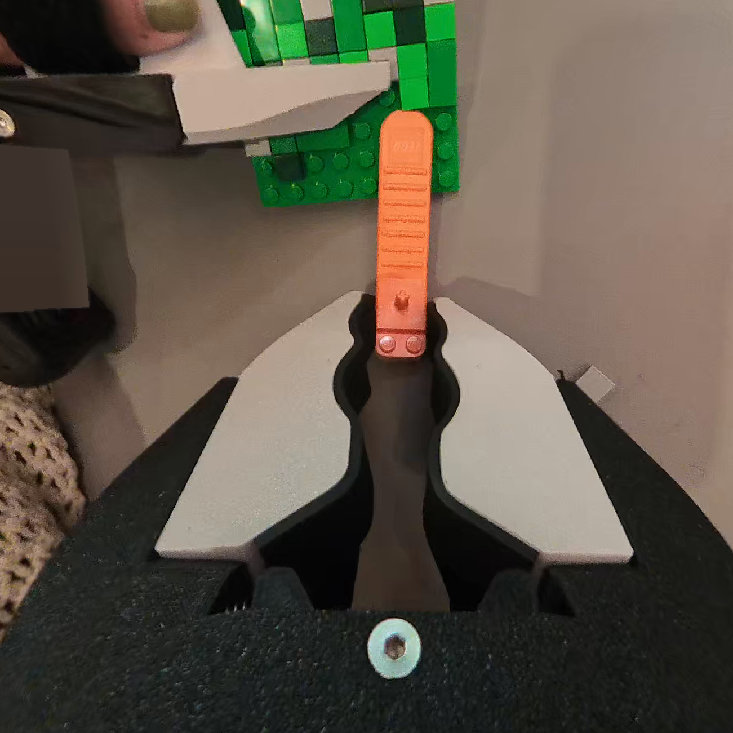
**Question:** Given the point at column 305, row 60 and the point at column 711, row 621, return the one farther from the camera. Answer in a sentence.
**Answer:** Of the pair the point at column 305, row 60 and the point at column 711, row 621, the one farther out is the point at column 305, row 60.

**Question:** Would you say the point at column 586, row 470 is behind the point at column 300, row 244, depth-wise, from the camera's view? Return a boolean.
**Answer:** false

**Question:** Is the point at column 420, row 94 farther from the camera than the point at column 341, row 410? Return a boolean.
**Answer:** true

